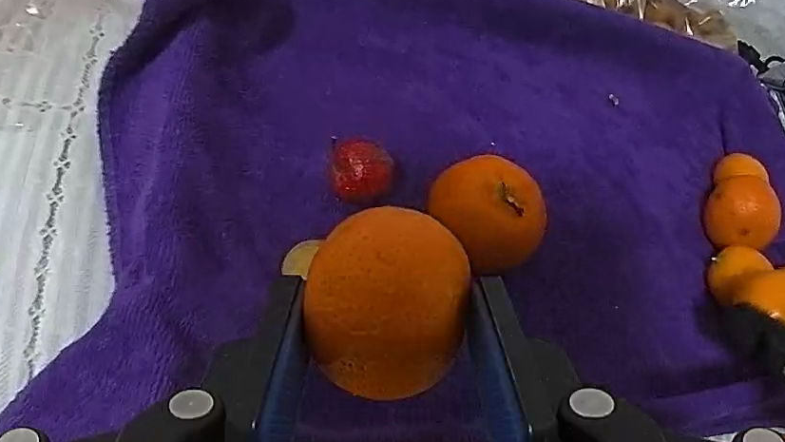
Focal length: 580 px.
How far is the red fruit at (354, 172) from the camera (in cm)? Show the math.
Real size ≈ 2.3 cm
Opposite edges: (329, 172), (396, 172)
Apparent size = 396 - 329 = 67 px
Distance = focal length × real size / apparent size = 580 × 2.3 / 67 = 19.9 cm
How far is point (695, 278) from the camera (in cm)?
24.3
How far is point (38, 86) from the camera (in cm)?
19.6
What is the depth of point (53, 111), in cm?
19.2
